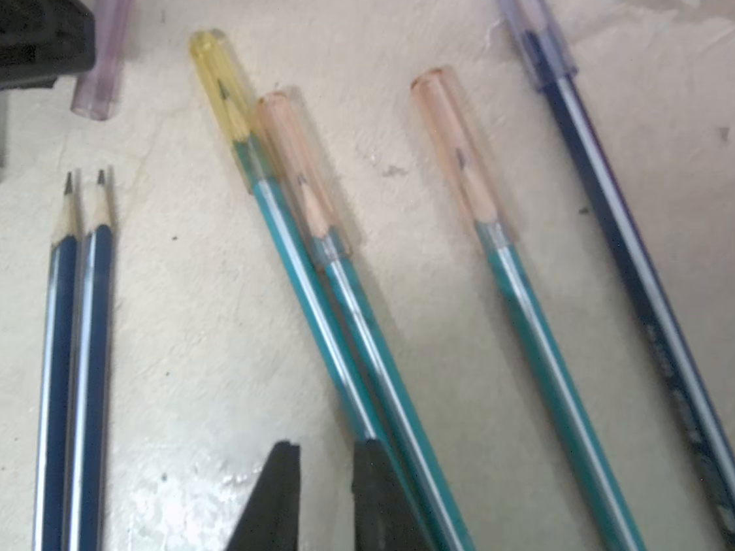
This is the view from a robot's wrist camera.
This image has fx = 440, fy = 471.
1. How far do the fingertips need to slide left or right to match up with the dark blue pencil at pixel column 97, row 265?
Left: 6.6 cm
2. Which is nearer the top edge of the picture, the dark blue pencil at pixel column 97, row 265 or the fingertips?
The dark blue pencil at pixel column 97, row 265
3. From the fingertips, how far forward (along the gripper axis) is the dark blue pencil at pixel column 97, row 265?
4.4 cm
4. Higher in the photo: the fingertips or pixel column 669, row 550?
The fingertips
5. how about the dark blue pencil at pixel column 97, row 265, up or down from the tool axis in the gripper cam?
Up
